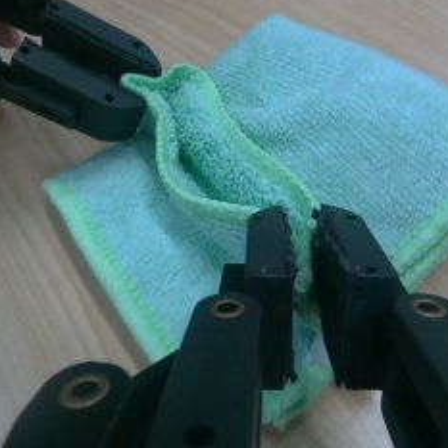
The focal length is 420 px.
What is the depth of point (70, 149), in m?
0.183
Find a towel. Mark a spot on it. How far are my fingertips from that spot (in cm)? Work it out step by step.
Where the fingertips would meet: pixel (299, 241), depth ≈ 11.2 cm
Towel: pixel (308, 124), depth ≈ 12.3 cm
Forward = object depth − fingertip depth = 12.3 − 11.2 = 1.1 cm
Right of the fingertips ≈ 0.4 cm
Down from the fingertips ≈ -3.4 cm
Total distance = √(forward² + right² + down²) = √(1.1² + 0.4² + (-3.4)²) = 3.6 cm
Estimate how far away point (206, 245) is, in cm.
11.7
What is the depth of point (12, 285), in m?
0.142
